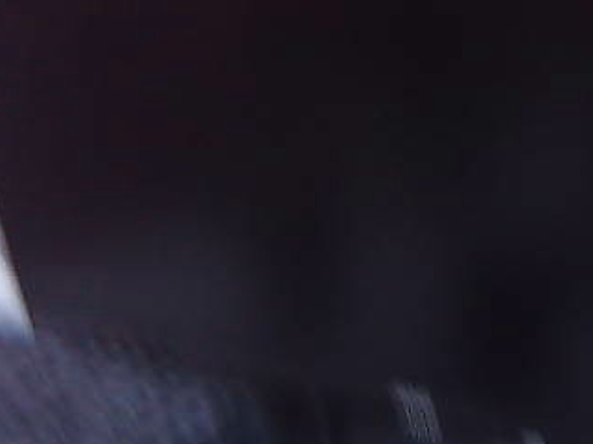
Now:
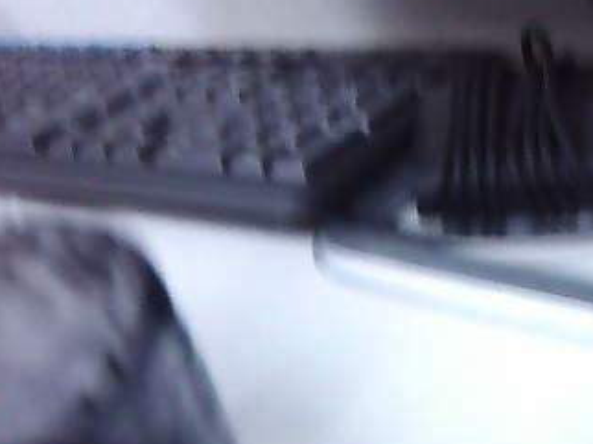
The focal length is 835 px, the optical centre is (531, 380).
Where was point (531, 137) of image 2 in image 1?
[310, 441]
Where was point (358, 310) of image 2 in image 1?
out of view
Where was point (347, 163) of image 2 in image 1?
out of view
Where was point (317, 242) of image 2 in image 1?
out of view
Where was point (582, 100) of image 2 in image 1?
[342, 417]
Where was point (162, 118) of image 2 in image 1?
[61, 394]
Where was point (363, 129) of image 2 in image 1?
[205, 422]
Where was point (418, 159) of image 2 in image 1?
out of view
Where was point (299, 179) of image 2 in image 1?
out of view
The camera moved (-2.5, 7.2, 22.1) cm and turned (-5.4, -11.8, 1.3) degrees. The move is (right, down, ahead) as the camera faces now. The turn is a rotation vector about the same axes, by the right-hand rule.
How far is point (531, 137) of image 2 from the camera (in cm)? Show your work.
Same point in image 1: (310, 441)
Lens distortion: small
With the camera's turn undone = (310, 441) rotated by (5.4, 11.8, -1.3) degrees = (488, 364)
Parallax in y = 364 - 137 = 227 px
Pixels from centre = 364 - 380 = -16 px
Depth = (focal length · move down - pixels from centre · move ahead) / parallax = (835 · 7.2 - (-16) · 22.1) / 227 = (6012 - (-353.6)) / 227 = 6365.6 / 227 = 28.0 cm
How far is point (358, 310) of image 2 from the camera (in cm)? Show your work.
Same point in image 1: out of view, so can't triangulate
Depth by eye ≈ 26.7 cm
